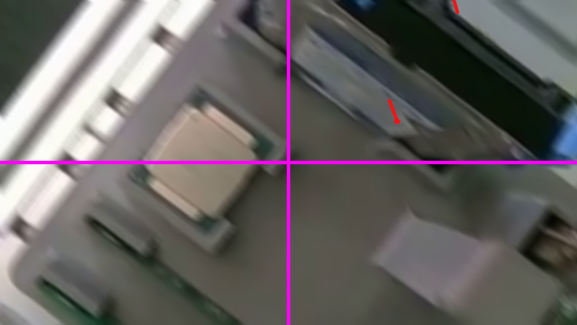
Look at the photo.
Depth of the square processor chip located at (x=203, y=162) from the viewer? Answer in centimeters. From the lens, the square processor chip located at (x=203, y=162) is about 34.9 cm away.
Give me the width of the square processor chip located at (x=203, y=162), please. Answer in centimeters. Side to side, the width of the square processor chip located at (x=203, y=162) is about 4.3 cm.
